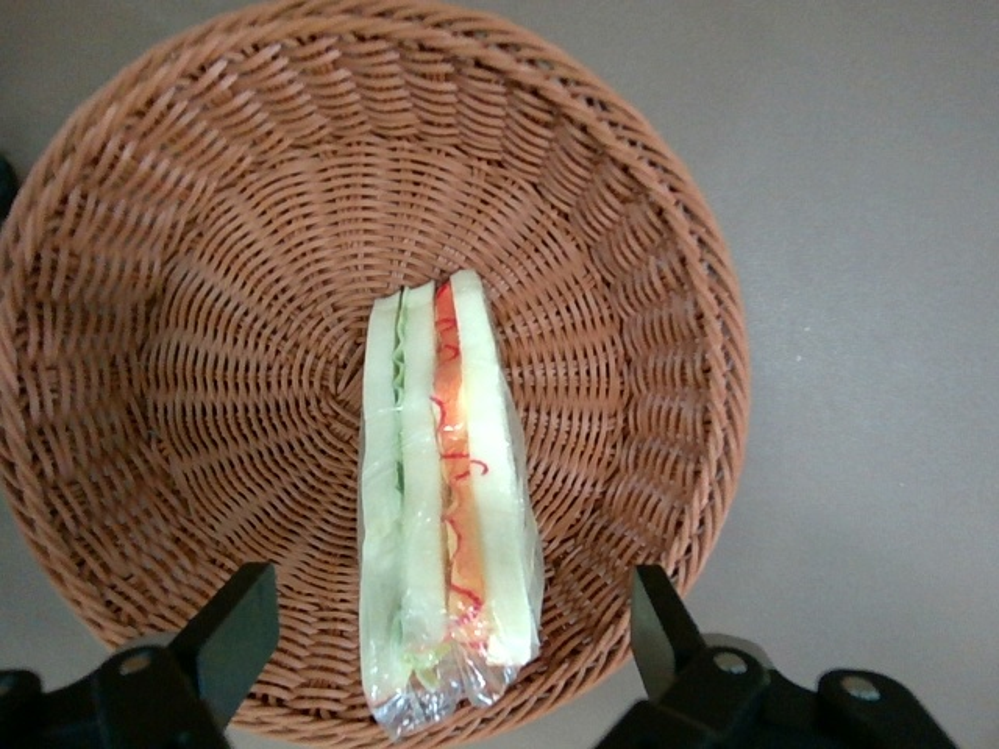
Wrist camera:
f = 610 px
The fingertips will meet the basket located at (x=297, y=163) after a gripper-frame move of 7.5 cm to the left, 12.8 cm up and 11.5 cm forward.
